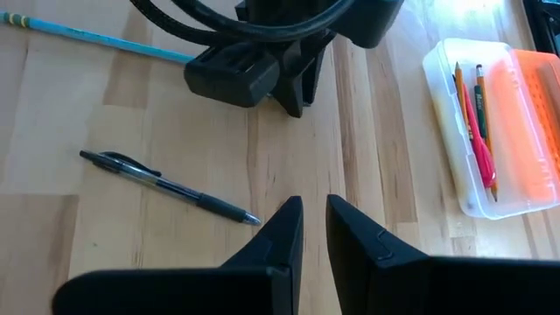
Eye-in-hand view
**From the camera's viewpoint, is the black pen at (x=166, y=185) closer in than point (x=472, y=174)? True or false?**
true

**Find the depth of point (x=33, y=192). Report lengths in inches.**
7.4

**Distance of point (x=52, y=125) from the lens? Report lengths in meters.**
0.200

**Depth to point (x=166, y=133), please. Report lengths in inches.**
8.9

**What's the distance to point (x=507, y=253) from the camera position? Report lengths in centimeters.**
33.1

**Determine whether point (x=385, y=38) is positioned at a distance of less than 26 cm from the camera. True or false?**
false

